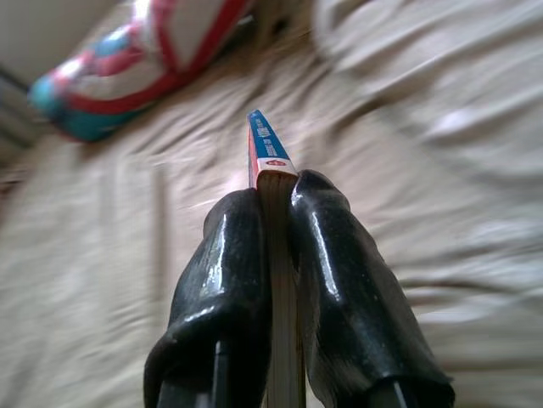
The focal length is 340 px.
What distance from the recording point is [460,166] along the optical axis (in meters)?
0.31

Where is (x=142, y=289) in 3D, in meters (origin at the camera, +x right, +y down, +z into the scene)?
(-0.195, 0.142, 0.521)

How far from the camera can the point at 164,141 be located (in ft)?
2.55

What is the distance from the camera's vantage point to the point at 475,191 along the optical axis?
0.30 m

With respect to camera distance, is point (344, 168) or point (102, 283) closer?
point (344, 168)

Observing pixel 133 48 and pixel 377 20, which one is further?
pixel 133 48

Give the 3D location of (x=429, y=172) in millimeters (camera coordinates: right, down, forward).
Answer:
(169, -26, 350)

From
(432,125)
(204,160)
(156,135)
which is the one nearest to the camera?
(432,125)

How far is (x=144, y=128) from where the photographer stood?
0.88m

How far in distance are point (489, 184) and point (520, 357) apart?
0.434 ft

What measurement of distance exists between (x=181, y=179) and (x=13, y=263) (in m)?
0.60

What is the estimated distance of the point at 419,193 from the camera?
0.35 metres

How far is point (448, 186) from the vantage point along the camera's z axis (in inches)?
12.88

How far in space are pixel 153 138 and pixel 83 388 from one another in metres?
0.54

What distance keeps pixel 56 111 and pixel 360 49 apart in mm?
890

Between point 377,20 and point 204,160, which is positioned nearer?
point 377,20

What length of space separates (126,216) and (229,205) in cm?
67.2

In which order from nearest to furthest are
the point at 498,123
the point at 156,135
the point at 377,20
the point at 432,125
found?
the point at 498,123 < the point at 432,125 < the point at 377,20 < the point at 156,135

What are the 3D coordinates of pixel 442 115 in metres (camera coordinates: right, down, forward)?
(0.160, -0.076, 0.307)

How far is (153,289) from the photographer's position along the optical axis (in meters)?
0.51

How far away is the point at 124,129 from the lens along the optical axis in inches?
37.60

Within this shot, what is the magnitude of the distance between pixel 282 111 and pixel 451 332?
1.385 ft

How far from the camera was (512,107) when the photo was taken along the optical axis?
0.787 ft
